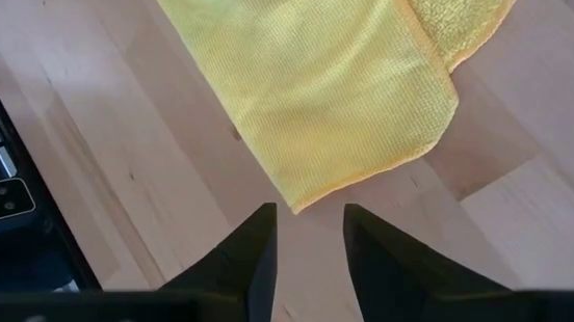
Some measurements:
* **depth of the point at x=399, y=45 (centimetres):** 19
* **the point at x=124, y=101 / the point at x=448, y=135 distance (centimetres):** 26
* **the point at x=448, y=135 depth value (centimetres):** 18
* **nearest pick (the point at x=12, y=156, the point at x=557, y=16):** point at x=557, y=16
